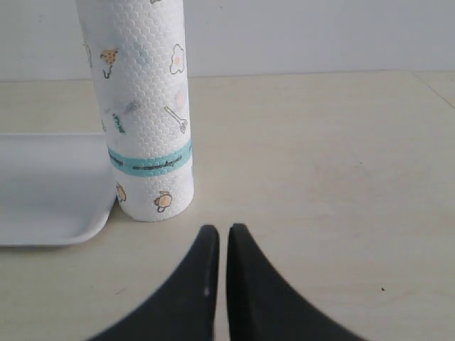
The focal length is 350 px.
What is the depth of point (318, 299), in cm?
29.4
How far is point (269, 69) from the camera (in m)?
0.680
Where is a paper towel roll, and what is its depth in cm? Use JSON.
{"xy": [133, 37], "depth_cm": 26.3}
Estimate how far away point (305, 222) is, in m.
0.366
